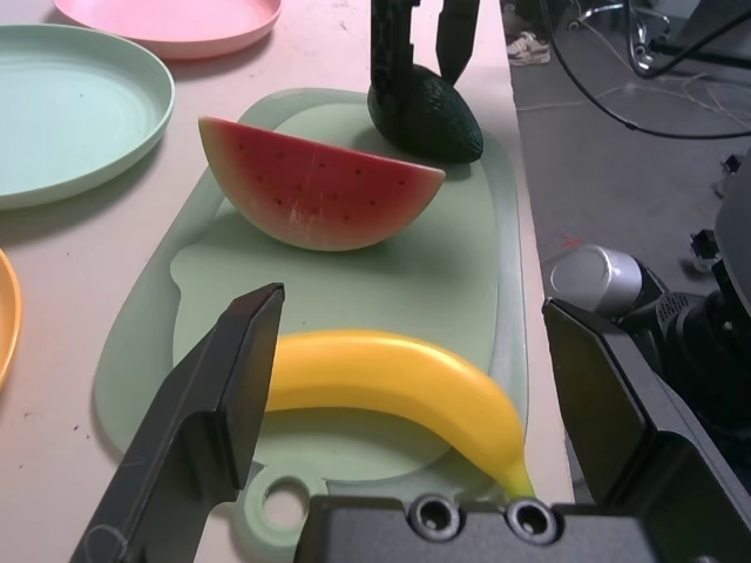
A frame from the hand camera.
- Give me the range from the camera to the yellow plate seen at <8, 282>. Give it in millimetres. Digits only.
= 219
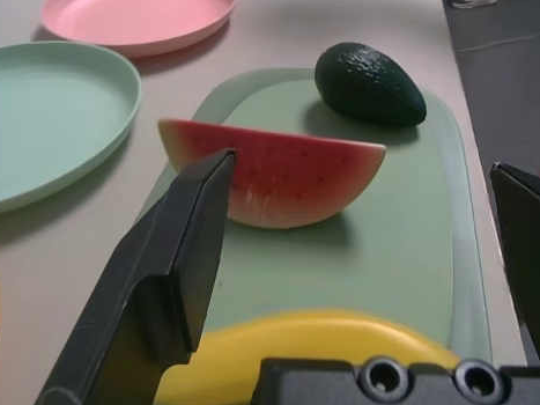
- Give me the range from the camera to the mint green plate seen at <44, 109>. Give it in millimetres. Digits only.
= 363
